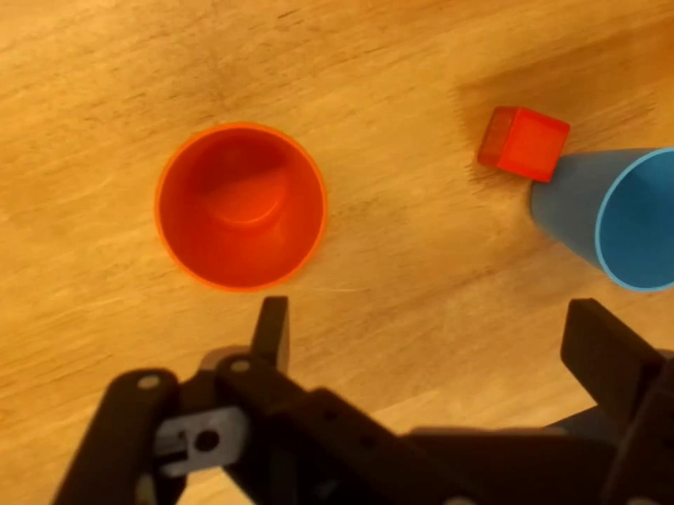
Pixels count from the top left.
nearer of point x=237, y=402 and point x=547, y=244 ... point x=237, y=402
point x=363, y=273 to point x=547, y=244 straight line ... 0.132 m
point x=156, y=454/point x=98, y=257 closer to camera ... point x=156, y=454
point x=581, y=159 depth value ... 0.308 m
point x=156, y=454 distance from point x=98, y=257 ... 0.247 m
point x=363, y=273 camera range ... 0.347 m
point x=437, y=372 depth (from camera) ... 0.379 m
